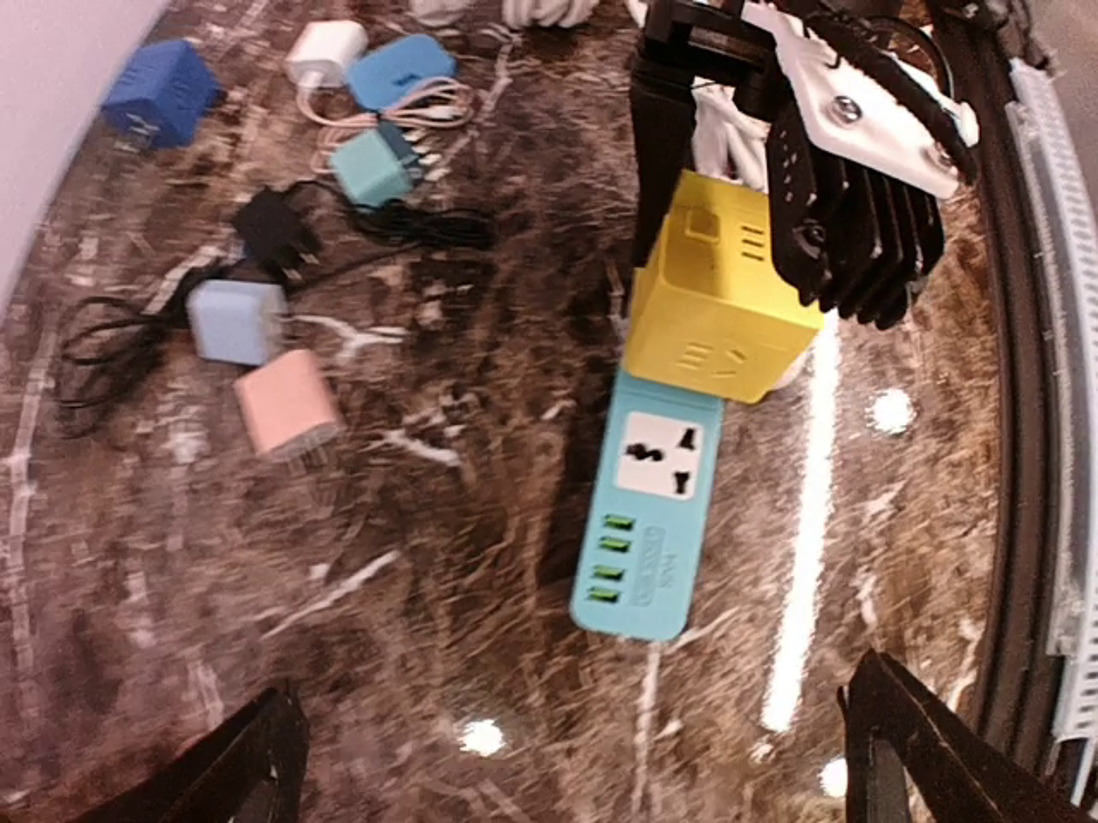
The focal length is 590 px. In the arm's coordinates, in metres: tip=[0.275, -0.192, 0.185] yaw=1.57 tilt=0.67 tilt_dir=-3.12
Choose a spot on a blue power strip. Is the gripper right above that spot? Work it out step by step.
Blue power strip: pixel (657, 463)
Where the gripper would land: (554, 625)
Gap right in the picture: about 0.045 m
Gap up in the picture: about 0.071 m
Picture right, in the arm's axes = (cos(yaw), sin(yaw)) = (cos(1.57), sin(1.57)) = (0.001, 1.000)
Picture up, in the arm's axes = (-sin(yaw), cos(yaw)) = (-1.000, 0.001)
Move = gap right * picture right + gap up * picture up = 0.045 * (0.001, 1.000) + 0.071 * (-1.000, 0.001) = (-0.071, 0.045) m
Target = tip + move = (0.275, -0.192) + (-0.071, 0.045) = (0.204, -0.147) m
Distance to move = sqrt((-0.071)^2 + 0.045^2) = 0.084 m
Lined up (within 0.02 m)? 0.084 >= 0.02, so no
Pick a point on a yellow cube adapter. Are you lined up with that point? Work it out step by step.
Yellow cube adapter: pixel (717, 326)
Where the gripper would land: (554, 625)
Gap right in the picture: about 0.057 m
Gap up in the picture: about 0.105 m
Picture right, in the arm's axes = (cos(yaw), sin(yaw)) = (cos(1.57), sin(1.57)) = (0.001, 1.000)
Picture up, in the arm's axes = (-sin(yaw), cos(yaw)) = (-1.000, 0.001)
Move = gap right * picture right + gap up * picture up = 0.057 * (0.001, 1.000) + 0.105 * (-1.000, 0.001) = (-0.105, 0.057) m
Target = tip + move = (0.275, -0.192) + (-0.105, 0.057) = (0.170, -0.135) m
Distance to move = sqrt((-0.105)^2 + 0.057^2) = 0.119 m
Lined up (within 0.02 m)? 0.119 >= 0.02, so no
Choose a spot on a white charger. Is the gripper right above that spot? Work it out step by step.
White charger: pixel (326, 50)
Where the gripper would land: (554, 625)
Gap right in the picture: about -0.144 m
Gap up in the picture: about 0.349 m
Picture right, in the arm's axes = (cos(yaw), sin(yaw)) = (cos(1.57), sin(1.57)) = (0.001, 1.000)
Picture up, in the arm's axes = (-sin(yaw), cos(yaw)) = (-1.000, 0.001)
Move = gap right * picture right + gap up * picture up = -0.144 * (0.001, 1.000) + 0.349 * (-1.000, 0.001) = (-0.349, -0.144) m
Target = tip + move = (0.275, -0.192) + (-0.349, -0.144) = (-0.074, -0.336) m
Distance to move = sqrt((-0.349)^2 + (-0.144)^2) = 0.378 m
Lined up (within 0.02 m)? 0.378 >= 0.02, so no
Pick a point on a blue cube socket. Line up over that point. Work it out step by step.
Blue cube socket: pixel (158, 102)
Where the gripper would land: (554, 625)
Gap right in the picture: about -0.258 m
Gap up in the picture: about 0.313 m
Picture right, in the arm's axes = (cos(yaw), sin(yaw)) = (cos(1.57), sin(1.57)) = (0.001, 1.000)
Picture up, in the arm's axes = (-sin(yaw), cos(yaw)) = (-1.000, 0.001)
Move = gap right * picture right + gap up * picture up = -0.258 * (0.001, 1.000) + 0.313 * (-1.000, 0.001) = (-0.313, -0.258) m
Target = tip + move = (0.275, -0.192) + (-0.313, -0.258) = (-0.038, -0.450) m
Distance to move = sqrt((-0.313)^2 + (-0.258)^2) = 0.406 m
Lined up to begin with (within 0.02 m)? 0.406 >= 0.02, so no
